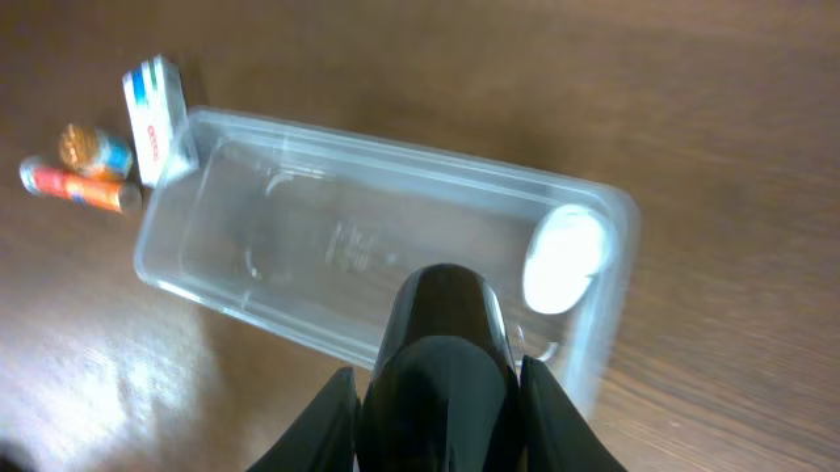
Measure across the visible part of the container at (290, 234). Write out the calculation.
Real span: about 19.2 cm
Opposite edges: (360, 365), (407, 144)
Apparent span = sqrt((407 - 360)^2 + (365 - 144)^2) = 226 px
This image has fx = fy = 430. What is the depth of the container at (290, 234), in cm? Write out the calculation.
Depth = focal length * real span / apparent span = 430 * 19.2 / 226 = 36.5 cm
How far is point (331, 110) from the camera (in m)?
0.402
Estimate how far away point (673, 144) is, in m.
0.313
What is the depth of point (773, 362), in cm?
27.4
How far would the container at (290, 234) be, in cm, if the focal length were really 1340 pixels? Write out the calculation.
Depth = focal length * real span / apparent span = 1340 * 19.2 / 226 = 113.8 cm
